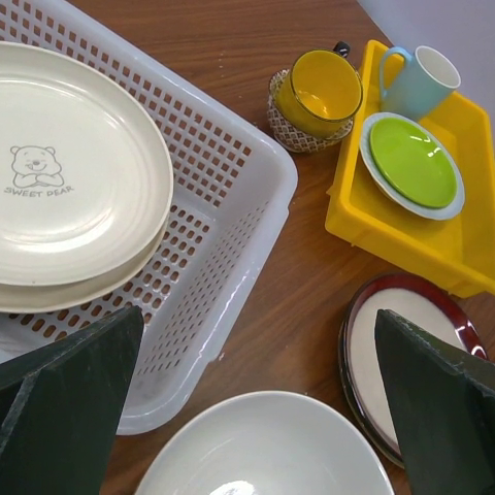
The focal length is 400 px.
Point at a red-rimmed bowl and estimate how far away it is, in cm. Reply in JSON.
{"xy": [408, 294], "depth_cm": 45.7}
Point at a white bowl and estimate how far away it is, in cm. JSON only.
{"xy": [259, 442], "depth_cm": 29.0}
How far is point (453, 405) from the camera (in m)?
0.084
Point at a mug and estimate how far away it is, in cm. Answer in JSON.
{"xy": [429, 76], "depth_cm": 56.1}
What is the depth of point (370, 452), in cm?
28.3
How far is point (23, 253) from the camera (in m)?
0.271
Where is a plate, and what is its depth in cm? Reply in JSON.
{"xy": [58, 185], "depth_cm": 30.5}
